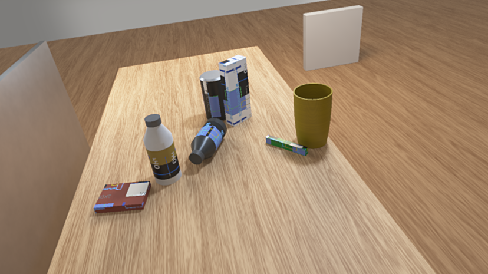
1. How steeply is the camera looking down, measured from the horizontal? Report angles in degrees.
33°
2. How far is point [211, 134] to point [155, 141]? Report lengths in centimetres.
15cm
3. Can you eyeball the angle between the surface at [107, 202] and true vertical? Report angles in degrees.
90°
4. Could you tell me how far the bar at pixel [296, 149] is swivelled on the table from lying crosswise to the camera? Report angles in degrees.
37°
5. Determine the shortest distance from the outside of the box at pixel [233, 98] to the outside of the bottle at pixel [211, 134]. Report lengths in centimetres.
5cm
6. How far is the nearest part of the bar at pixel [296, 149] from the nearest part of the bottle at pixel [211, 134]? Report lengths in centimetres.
10cm
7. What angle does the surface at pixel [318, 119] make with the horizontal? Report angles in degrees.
88°
